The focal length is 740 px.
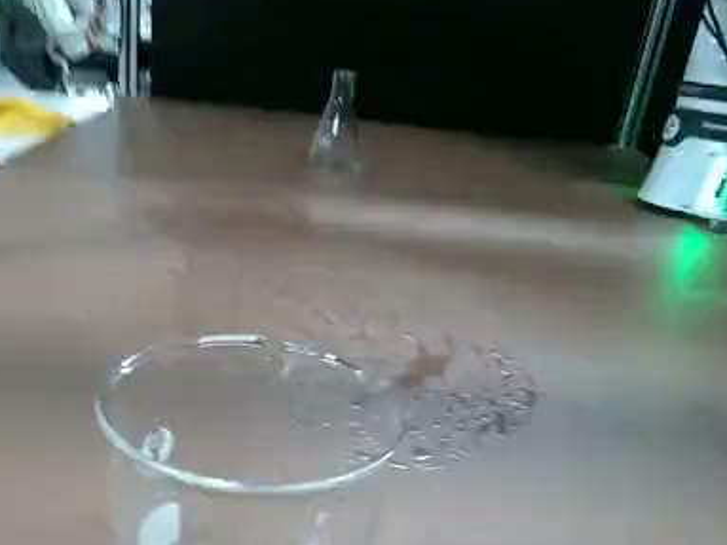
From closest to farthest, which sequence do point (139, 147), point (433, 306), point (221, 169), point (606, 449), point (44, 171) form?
point (606, 449)
point (433, 306)
point (44, 171)
point (221, 169)
point (139, 147)

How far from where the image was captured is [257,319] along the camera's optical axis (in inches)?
22.78

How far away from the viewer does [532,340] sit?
615 mm

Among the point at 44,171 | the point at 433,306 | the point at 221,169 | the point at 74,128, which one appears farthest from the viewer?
the point at 74,128

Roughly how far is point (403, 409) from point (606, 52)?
152.4 centimetres

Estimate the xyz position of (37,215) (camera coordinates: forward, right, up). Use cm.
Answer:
(76.7, -34.9, 6.2)

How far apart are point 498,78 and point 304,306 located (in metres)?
1.308

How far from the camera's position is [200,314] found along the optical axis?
576 mm

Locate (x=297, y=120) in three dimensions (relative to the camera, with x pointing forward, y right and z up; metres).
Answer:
(1.643, -0.149, 0.328)

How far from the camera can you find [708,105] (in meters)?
1.116

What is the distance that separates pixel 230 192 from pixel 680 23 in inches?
48.73

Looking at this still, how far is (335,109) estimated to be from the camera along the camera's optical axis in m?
1.156

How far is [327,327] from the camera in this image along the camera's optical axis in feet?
1.918

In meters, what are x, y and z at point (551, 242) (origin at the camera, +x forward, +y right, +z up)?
(0.923, 0.224, 0.034)

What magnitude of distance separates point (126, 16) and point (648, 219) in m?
1.199

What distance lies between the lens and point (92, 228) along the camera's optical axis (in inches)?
29.46

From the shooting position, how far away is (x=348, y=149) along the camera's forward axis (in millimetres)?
1177

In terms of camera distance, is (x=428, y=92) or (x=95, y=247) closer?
(x=95, y=247)

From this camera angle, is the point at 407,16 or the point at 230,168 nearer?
the point at 230,168

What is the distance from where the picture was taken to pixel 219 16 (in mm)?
1696

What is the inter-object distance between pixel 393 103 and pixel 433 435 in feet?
4.675

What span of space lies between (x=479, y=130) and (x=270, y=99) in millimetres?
500
